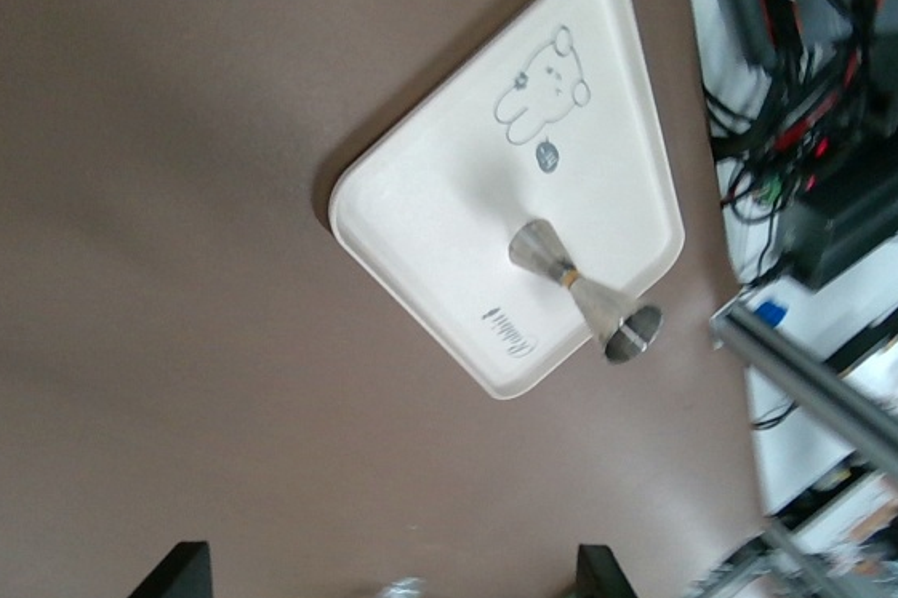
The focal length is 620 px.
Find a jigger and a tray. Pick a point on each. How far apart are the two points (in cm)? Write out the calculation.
Jigger: pixel (580, 288), depth ≈ 41.7 cm
Tray: pixel (444, 197), depth ≈ 39.6 cm
Gap in the image plane ≈ 10.8 cm
Depth gap = 41.7 − 39.6 = 2.1 cm
Total distance = √(gap in the image plane² + depth gap²) = √(10.8² + 2.1²) = 11.0 cm
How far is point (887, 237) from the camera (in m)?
0.670
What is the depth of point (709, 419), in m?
0.922
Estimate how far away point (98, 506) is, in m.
0.426
